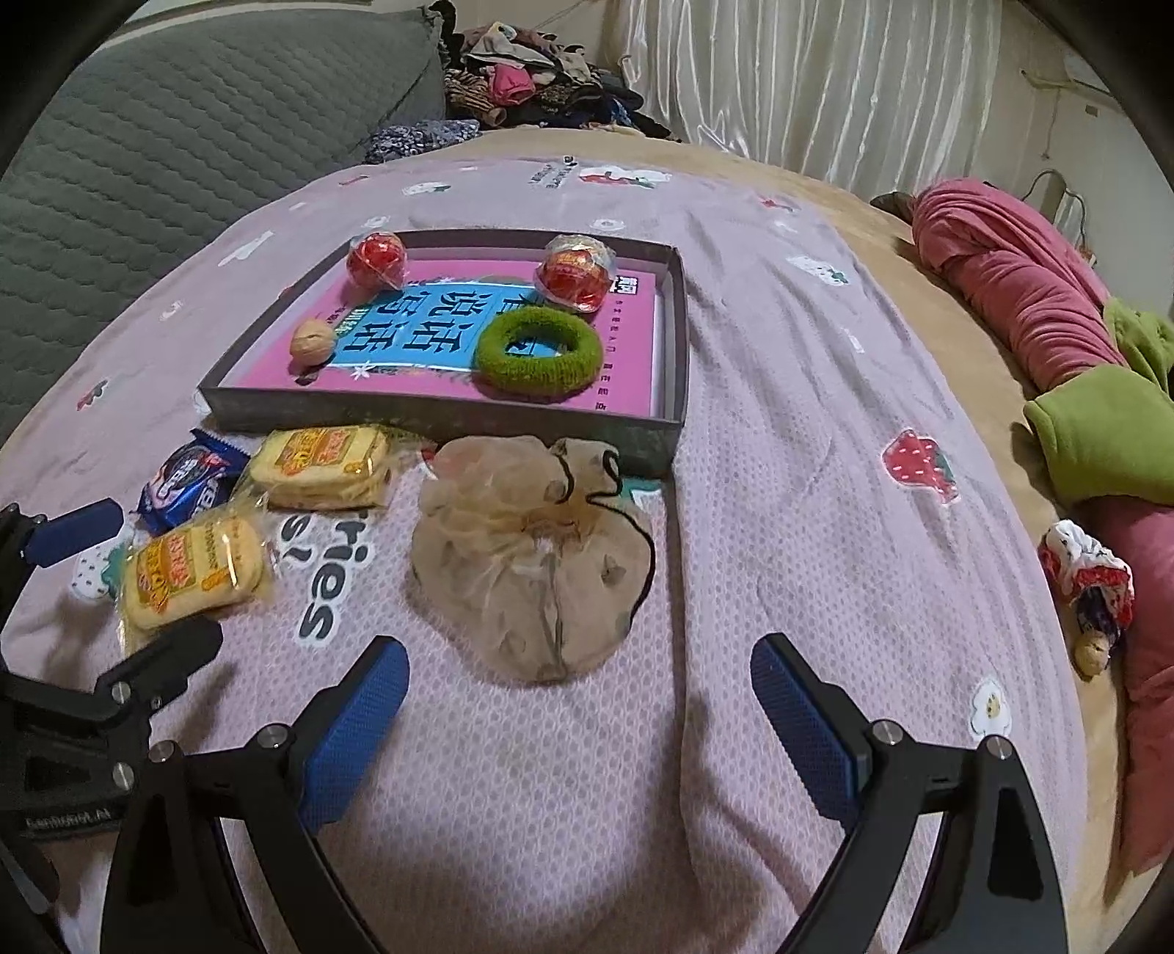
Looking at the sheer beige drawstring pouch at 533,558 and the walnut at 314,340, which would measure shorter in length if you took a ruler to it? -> walnut
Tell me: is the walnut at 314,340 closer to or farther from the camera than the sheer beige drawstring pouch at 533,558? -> farther
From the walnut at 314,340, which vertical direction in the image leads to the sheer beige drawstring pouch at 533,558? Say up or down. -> down
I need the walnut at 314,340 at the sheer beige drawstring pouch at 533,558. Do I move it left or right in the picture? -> right
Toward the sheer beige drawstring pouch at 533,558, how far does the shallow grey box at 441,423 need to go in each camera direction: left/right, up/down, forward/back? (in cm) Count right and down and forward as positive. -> (+5.2, +5.8, -6.1)
